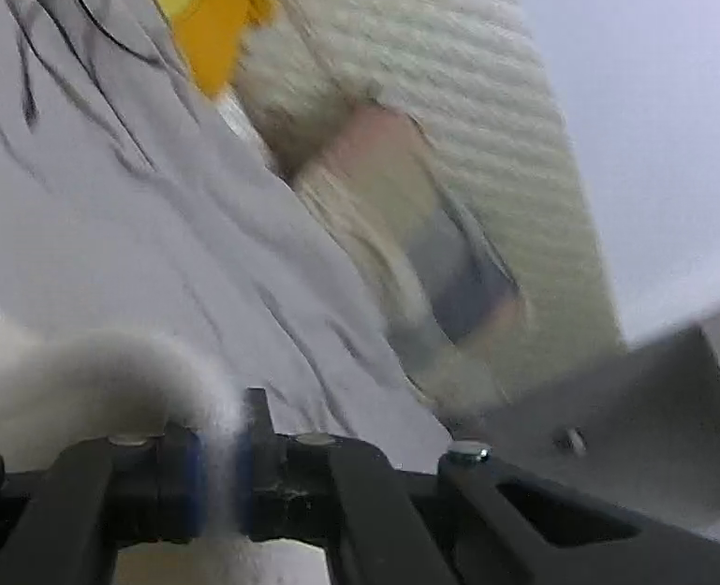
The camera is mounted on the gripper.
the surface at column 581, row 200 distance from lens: 1.47 m
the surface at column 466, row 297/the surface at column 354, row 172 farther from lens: the surface at column 466, row 297
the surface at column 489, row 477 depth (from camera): 0.10 m
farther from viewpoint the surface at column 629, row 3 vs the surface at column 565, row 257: the surface at column 565, row 257
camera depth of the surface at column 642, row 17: 1.29 m
